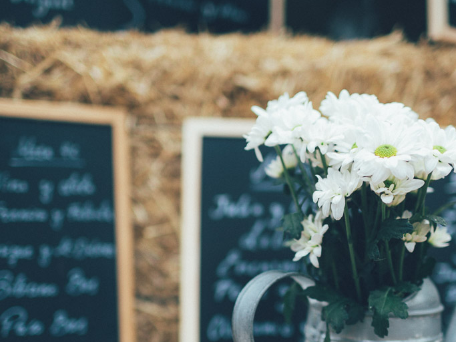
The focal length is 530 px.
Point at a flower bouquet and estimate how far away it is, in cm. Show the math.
Position in the image: (360, 198)
Opposite edges: (334, 95), (386, 334)
Span in the image = √((386 − 334)² + (334 − 95)²) = 245 px
True span ≈ 23.3 cm
Depth = focal length × true span / span in the image = 530 × 23.3 / 245 = 50.4 cm
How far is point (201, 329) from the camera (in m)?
0.75
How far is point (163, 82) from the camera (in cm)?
80.5
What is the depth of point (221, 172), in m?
0.78
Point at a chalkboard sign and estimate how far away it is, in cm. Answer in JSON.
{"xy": [221, 273], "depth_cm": 76.5}
